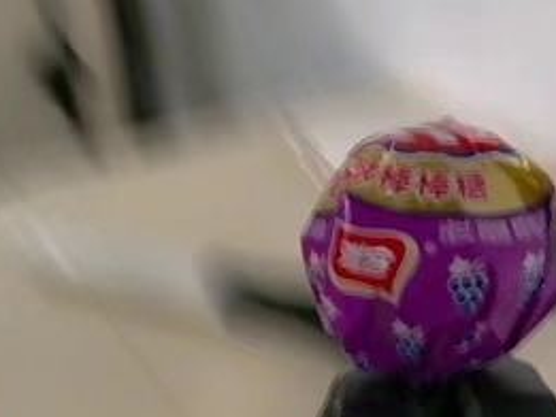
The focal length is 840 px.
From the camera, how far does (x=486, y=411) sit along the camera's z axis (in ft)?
0.246

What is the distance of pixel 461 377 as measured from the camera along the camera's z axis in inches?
3.20

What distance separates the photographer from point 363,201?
0.277ft

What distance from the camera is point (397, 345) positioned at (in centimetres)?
8.1

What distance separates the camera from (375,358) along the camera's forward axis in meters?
0.083

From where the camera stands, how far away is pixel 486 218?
0.266 ft

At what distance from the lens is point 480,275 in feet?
0.259
